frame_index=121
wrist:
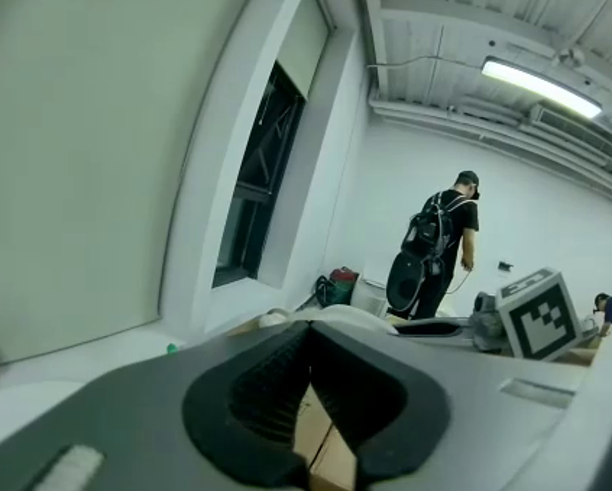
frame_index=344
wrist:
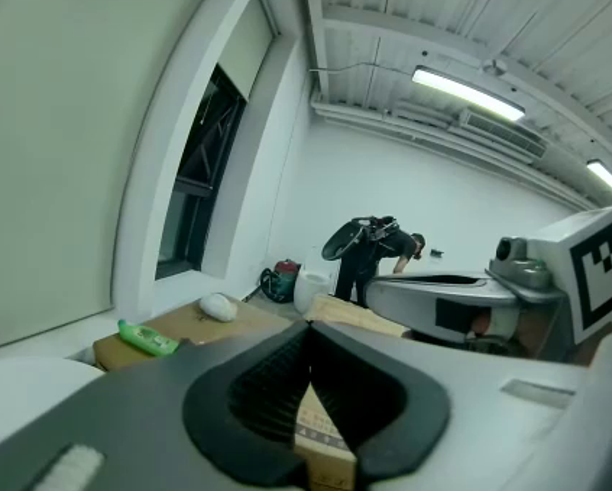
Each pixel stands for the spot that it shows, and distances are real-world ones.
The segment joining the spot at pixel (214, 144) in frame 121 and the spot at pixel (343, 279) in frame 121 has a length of 7 feet.
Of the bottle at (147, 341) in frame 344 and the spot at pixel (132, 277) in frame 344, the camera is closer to the bottle at (147, 341) in frame 344.
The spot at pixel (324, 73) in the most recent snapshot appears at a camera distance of 7 feet.
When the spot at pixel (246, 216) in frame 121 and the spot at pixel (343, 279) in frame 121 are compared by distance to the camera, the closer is the spot at pixel (246, 216) in frame 121.
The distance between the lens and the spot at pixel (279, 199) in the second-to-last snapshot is 5 feet.
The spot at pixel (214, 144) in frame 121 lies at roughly 2 feet from the camera.
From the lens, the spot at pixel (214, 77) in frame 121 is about 2 feet away.
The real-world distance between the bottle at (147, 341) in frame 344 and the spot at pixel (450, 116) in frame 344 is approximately 12 feet.
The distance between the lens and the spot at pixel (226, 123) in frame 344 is 5 feet.
